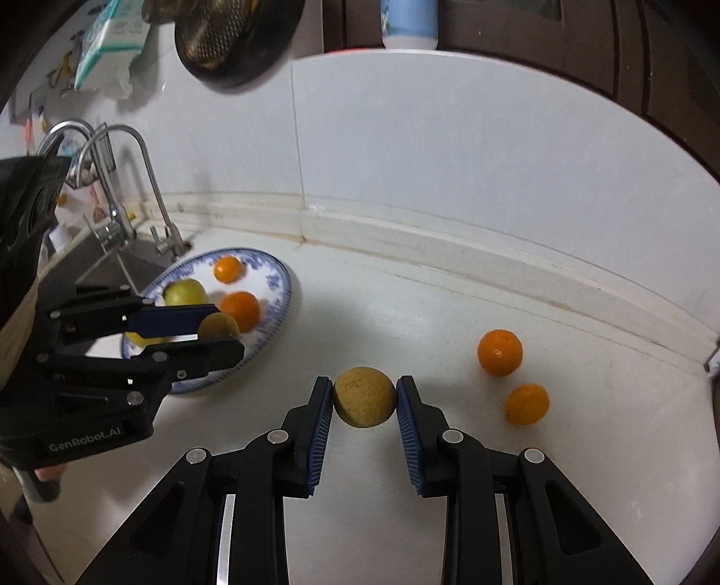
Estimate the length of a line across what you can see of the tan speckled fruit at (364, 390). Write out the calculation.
Real size ~ 2.5 cm
Endpoints: (364, 366), (364, 427)
Apparent size = 427 - 366 = 61 px
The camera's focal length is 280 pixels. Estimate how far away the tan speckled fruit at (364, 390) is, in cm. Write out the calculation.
Depth = focal length * real size / apparent size = 280 * 2.5 / 61 = 11.5 cm
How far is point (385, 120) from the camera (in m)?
0.234
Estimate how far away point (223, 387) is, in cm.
21.1
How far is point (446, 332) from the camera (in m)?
0.254
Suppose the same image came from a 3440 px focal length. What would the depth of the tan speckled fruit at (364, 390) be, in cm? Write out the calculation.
Depth = focal length * real size / apparent size = 3440 * 2.5 / 61 = 141.0 cm
